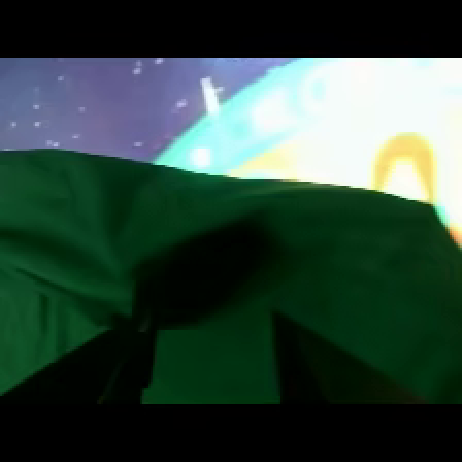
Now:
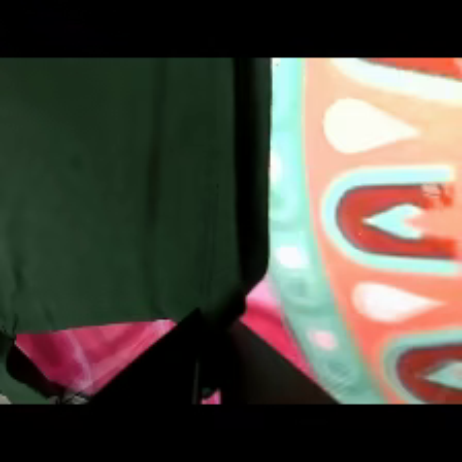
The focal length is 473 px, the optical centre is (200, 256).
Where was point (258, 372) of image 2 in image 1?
on the gripper
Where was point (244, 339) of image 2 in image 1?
on the gripper
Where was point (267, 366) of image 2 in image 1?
on the gripper
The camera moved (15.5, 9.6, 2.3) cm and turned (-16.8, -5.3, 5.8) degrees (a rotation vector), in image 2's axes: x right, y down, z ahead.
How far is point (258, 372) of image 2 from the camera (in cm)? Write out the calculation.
Match in image 1: it moves with the camera, so can't triangulate
Depth: about 13.5 cm
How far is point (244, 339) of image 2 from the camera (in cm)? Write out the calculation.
Match in image 1: it moves with the camera, so can't triangulate
Depth: about 16.1 cm
